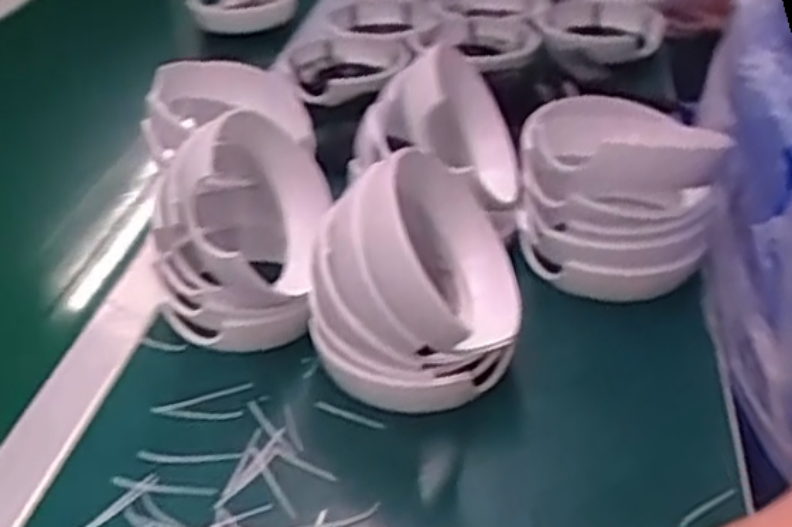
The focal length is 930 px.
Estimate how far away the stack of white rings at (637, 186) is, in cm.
61.6
